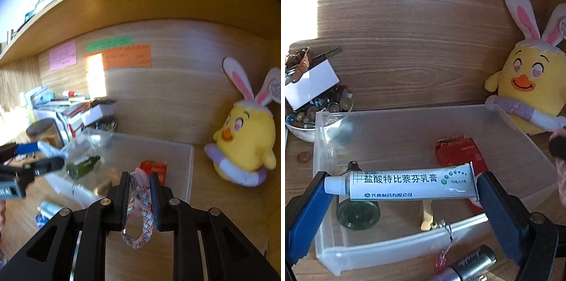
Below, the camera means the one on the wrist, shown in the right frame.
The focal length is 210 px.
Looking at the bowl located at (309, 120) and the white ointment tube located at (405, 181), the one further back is the bowl.
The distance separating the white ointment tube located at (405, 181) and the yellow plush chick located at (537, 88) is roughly 31.3 cm.
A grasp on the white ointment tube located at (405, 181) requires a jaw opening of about 1.5 cm.
